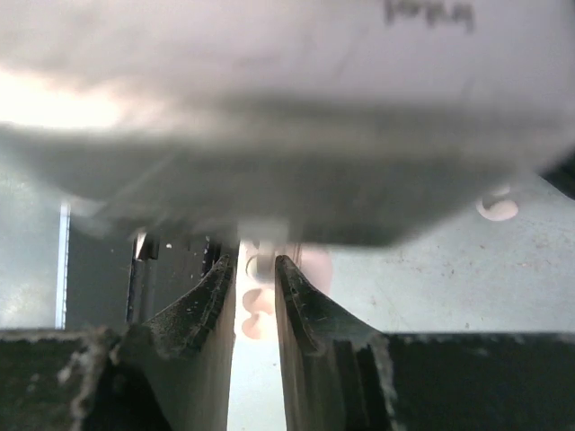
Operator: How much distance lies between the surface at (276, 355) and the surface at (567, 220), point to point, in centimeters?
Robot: Around 22.8 cm
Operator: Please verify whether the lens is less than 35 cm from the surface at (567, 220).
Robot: Yes
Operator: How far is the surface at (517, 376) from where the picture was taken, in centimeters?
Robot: Around 3.3 cm
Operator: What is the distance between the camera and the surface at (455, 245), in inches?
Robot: Around 11.0 in
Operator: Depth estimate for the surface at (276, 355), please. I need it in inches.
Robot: Around 12.4 in
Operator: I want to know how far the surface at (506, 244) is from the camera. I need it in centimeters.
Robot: Around 27.7 cm
